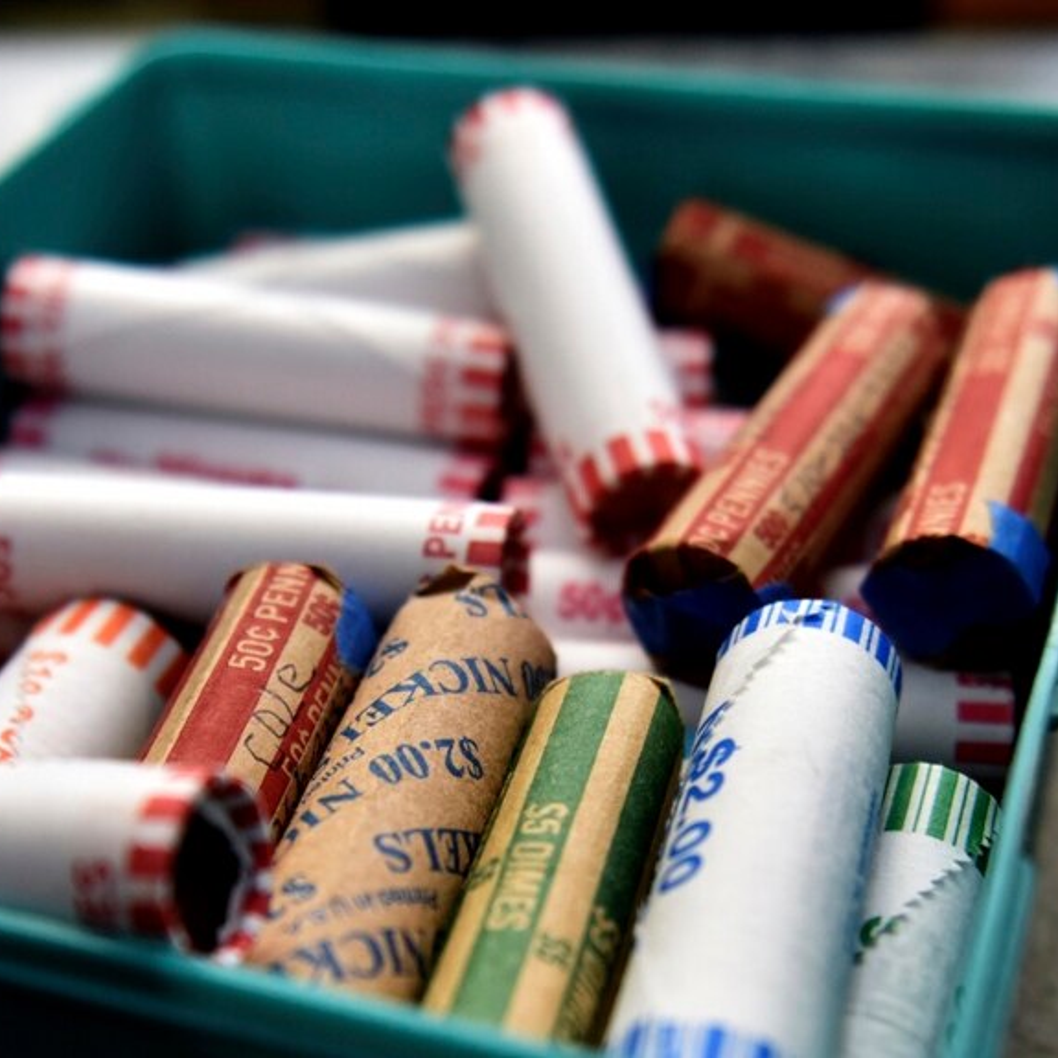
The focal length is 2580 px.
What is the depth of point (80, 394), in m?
0.395
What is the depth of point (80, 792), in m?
0.256
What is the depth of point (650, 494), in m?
0.344
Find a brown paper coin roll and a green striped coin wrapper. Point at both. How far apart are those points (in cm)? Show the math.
Brown paper coin roll: at (403, 793), depth ~ 28.3 cm
Green striped coin wrapper: at (562, 862), depth ~ 27.1 cm
Gap across the image ~ 1.7 cm
Depth gap = 28.3 - 27.1 = 1.2 cm
Total distance = sqrt(gap across the image**2 + depth gap**2) = sqrt(1.7**2 + 1.2**2) = 2.1 cm
